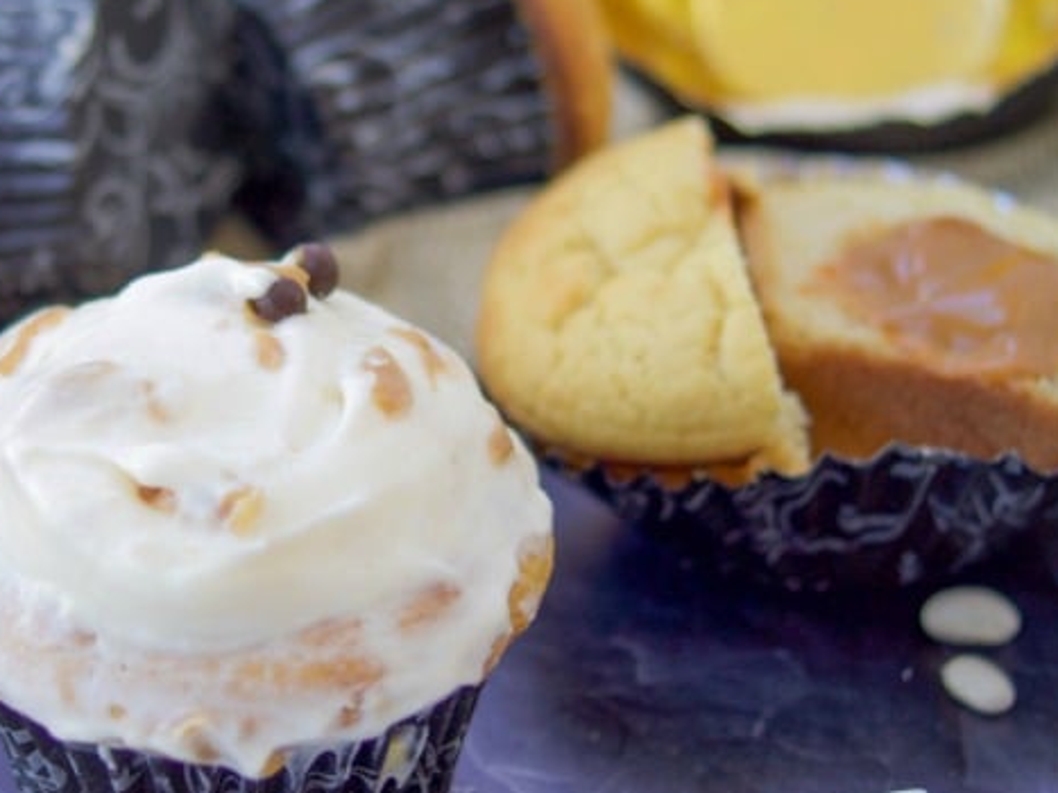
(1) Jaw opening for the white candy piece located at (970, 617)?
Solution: about 7mm
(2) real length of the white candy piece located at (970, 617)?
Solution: about 12mm
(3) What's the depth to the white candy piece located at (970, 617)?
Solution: about 338mm
